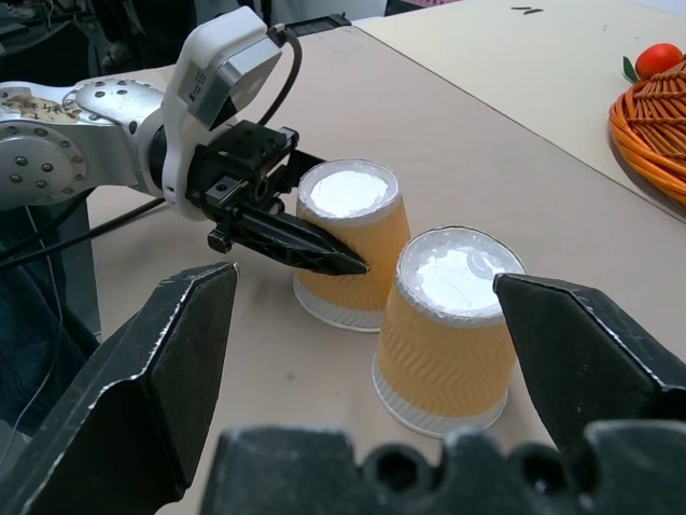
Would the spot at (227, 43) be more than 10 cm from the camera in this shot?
yes

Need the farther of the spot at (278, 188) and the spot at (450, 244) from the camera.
I'd go with the spot at (278, 188).

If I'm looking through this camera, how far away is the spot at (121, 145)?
Maybe 24.0 cm.

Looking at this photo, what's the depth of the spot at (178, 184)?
Approximately 22.7 cm.

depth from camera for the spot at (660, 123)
The depth is 33.4 cm.

